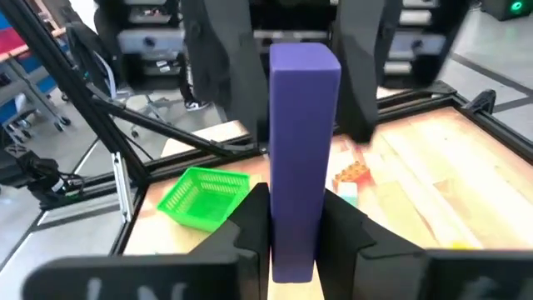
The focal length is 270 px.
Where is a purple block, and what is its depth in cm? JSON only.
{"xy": [304, 62], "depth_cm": 6.2}
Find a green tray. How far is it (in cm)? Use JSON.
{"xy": [208, 192], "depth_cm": 55.3}
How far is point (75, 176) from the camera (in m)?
0.70
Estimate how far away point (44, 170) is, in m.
0.62
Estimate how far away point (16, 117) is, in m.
2.98
